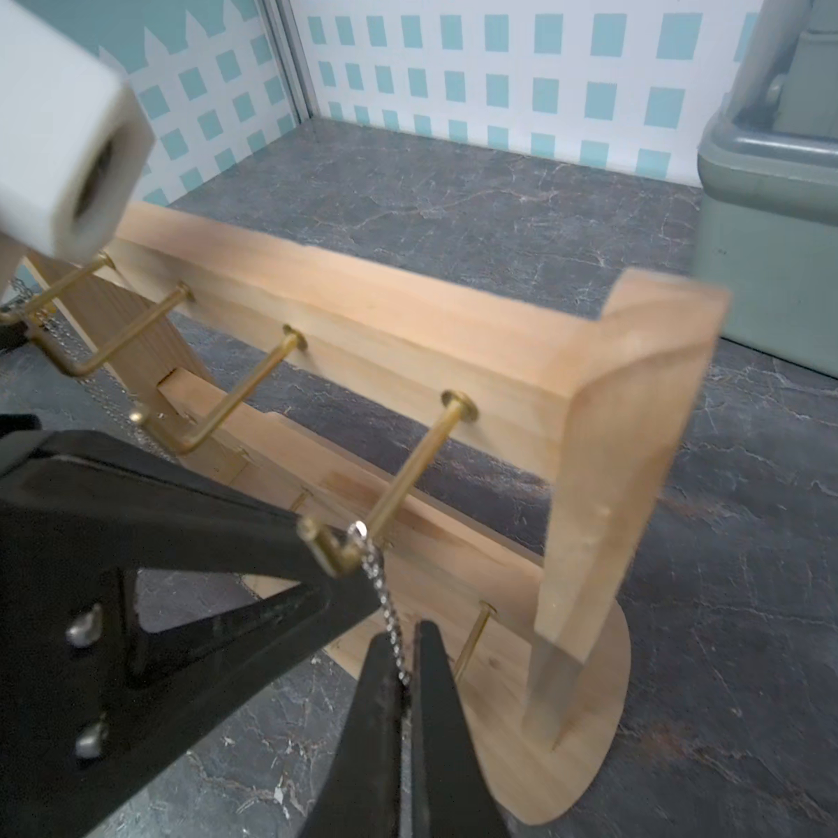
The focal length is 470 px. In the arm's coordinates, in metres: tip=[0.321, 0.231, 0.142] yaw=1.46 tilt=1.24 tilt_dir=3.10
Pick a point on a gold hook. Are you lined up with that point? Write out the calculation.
Gold hook: at (415, 465)
Where the gripper would land if lowered vertically: (462, 783)
Error right in the image: about 0.010 m, ignoring height (the point only appears left of the landing spot because of the viewpoint)
Error up in the image: about 0.014 m
Image right, in the arm's axes = (cos(yaw), sin(yaw)) = (cos(1.46), sin(1.46)) = (0.111, 0.994)
Image up, in the arm's axes = (-sin(yaw), cos(yaw)) = (-0.994, 0.111)
Move = error right * image right + error up * image up = 0.010 * (0.111, 0.994) + 0.014 * (-0.994, 0.111) = (-0.013, 0.011) m
Goal = tip + move = (0.321, 0.231) + (-0.013, 0.011) = (0.308, 0.242) m
Length of the move = sqrt((-0.013)^2 + 0.011^2) = 0.017 m
Lined up (within 0.02 m)? 0.017 < 0.02, so yes
